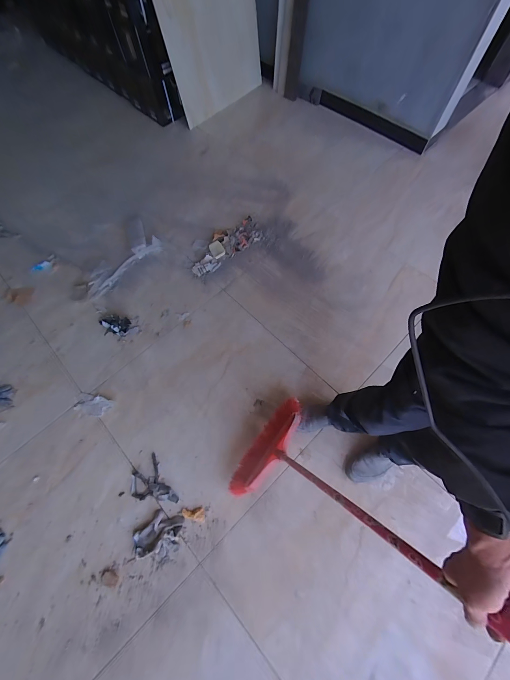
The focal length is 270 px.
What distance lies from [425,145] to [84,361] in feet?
6.662

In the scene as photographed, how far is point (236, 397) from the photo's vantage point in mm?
1131

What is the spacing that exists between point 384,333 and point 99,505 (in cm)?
126.5

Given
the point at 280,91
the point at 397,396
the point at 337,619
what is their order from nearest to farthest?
the point at 397,396 < the point at 337,619 < the point at 280,91

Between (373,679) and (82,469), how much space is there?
1.097 meters

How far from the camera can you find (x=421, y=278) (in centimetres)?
122.4

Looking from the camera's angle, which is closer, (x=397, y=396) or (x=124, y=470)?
(x=397, y=396)

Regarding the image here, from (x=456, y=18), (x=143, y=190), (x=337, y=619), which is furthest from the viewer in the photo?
(x=143, y=190)

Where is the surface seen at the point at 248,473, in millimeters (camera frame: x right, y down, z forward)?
(-22, 450, 924)

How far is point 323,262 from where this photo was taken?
4.506ft

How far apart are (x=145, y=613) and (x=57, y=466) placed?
1.816 feet

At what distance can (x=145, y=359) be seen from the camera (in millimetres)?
1172

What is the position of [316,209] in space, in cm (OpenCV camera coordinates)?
(33.2, -70.9, 148.6)

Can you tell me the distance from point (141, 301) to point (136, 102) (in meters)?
1.226

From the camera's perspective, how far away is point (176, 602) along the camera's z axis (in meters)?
0.859

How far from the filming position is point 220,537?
36.50 inches

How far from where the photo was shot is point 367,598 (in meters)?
0.859

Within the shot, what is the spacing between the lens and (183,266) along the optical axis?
133.2 centimetres

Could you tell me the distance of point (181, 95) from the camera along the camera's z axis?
1.514m

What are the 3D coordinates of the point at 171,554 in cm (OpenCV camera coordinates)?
(-27.5, 70.5, 90.2)

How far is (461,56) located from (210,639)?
241.6cm

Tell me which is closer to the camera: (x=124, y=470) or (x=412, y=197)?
(x=124, y=470)

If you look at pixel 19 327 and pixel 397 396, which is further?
pixel 19 327
